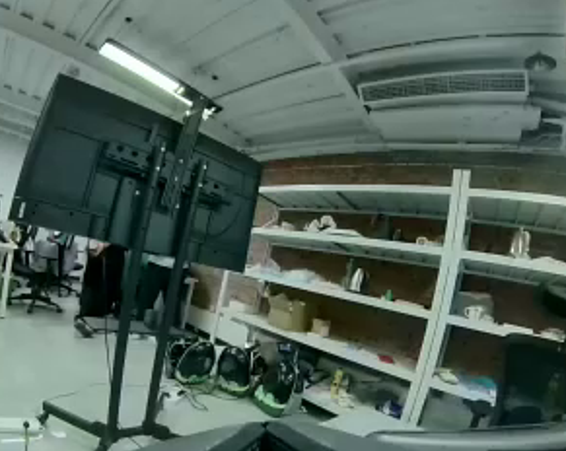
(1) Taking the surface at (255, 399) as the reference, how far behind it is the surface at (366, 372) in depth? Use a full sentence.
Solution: Measured from the camera, the surface at (366, 372) sits behind the surface at (255, 399) by 0.44 m.
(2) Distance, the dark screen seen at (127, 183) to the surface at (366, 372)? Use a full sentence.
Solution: In the real scene, the dark screen seen at (127, 183) and the surface at (366, 372) are separated by 2.44 m, point to point.
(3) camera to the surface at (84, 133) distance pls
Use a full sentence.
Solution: The surface at (84, 133) lies at roughly 1.16 m from the camera.
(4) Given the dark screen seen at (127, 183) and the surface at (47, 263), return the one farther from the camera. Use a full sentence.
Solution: Given the dark screen seen at (127, 183) and the surface at (47, 263), the farther one from the lens is the surface at (47, 263).
